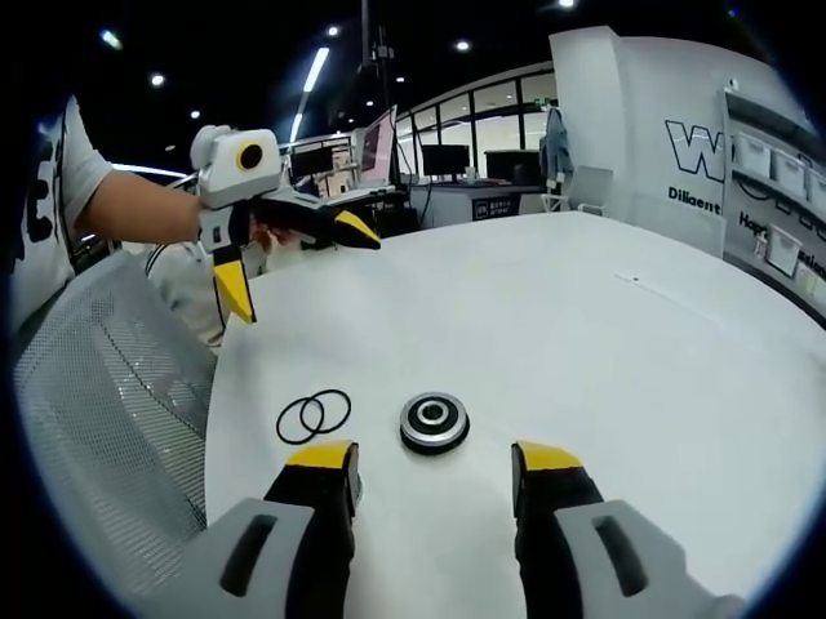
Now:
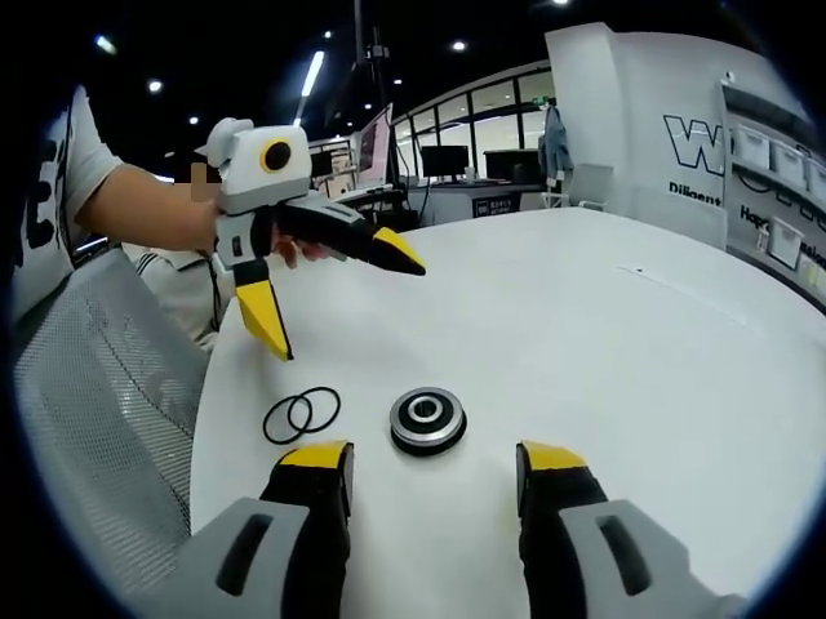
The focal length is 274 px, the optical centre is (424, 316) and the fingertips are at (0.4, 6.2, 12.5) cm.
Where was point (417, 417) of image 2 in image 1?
[425, 419]
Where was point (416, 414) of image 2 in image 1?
[424, 417]
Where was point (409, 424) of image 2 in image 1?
[418, 426]
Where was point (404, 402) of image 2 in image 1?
[413, 406]
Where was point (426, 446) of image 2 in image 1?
[433, 446]
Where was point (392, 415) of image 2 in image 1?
[402, 418]
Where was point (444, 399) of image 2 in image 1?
[450, 403]
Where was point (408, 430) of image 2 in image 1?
[417, 431]
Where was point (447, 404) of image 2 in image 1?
[452, 408]
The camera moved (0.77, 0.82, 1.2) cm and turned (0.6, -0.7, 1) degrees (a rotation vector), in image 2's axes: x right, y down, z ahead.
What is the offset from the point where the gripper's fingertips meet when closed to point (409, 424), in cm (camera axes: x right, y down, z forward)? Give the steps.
Match in image 1: (418, 426)
Lens distortion: small
Corrected for the turn = (418, 426) rotated by (-0.6, 0.7, -1) degrees = (423, 429)
Shift in x = 423 − 409 = 14 px
Pixels from centre = 423 − 424 = -1 px
Depth = (focal length × move right − pixels from centre × move ahead) ÷ shift = (274 × 0.77 − (-1) × 1.2) ÷ 14 = (210.98 − (-1.2)) ÷ 14 = 212.18 ÷ 14 = 15.2 cm
Right of the camera ≈ -0.9 cm
Down from the camera ≈ 6.3 cm
Offset = (right, down, depth) − fingertips = (-0.9, 6.3, 15.2) − (0.4, 6.2, 12.5) = (-1.3, 0.1, 2.7) cm
Between the fingers? no
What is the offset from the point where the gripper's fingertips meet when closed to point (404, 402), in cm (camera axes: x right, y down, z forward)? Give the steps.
Match in image 1: (413, 406)
Lens distortion: small
Corrected for the turn = (413, 406) rotated by (-0.6, 0.7, -1) degrees = (418, 409)
Shift in x = 418 − 404 = 14 px
Pixels from centre = 418 − 424 = -6 px
Depth = (focal length × move right − pixels from centre × move ahead) ÷ shift = (274 × 0.77 − (-6) × 1.2) ÷ 14 = (210.98 − (-7.2)) ÷ 14 = 218.18 ÷ 14 = 15.6 cm
Right of the camera ≈ -1.2 cm
Down from the camera ≈ 5.1 cm
Offset = (right, down, depth) − fingertips = (-1.2, 5.1, 15.6) − (0.4, 6.2, 12.5) = (-1.6, -1.1, 3.1) cm
Between the fingers? no
